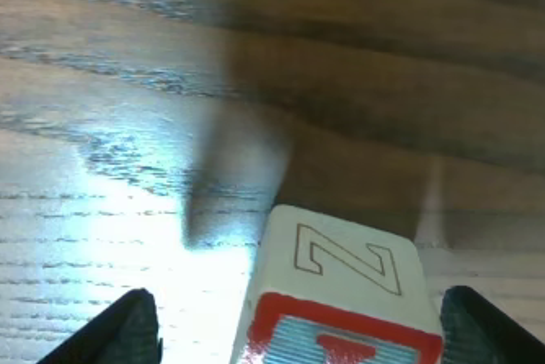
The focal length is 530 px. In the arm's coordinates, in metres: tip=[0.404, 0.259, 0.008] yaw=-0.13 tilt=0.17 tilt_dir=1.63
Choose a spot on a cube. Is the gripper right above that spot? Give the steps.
Cube: at (338, 340)
Going straight down, the gripper lands at: (291, 329)
Error right in the picture ≈ 0.007 m
Error up in the picture ≈ 0.008 m (measured parallel to the ground, though from here the point appears below the landing spot)
Picture right, in the arm's axes = (cos(yaw), sin(yaw)) = (cos(-0.13), sin(-0.13)) = (0.992, -0.130)
Picture up, in the arm's axes = (-sin(yaw), cos(yaw)) = (0.130, 0.992)
Move = error right × picture right + error up × picture up = 0.007 × (0.992, -0.130) + 0.008 × (0.130, 0.992) = (0.008, 0.007) m
Goal = tip + move = (0.404, 0.259) + (0.008, 0.007) = (0.412, 0.266) m
Distance to move = √(0.008² + 0.007²) = 0.011 m
Lined up (within 0.02 m)? 0.011 < 0.02, so yes
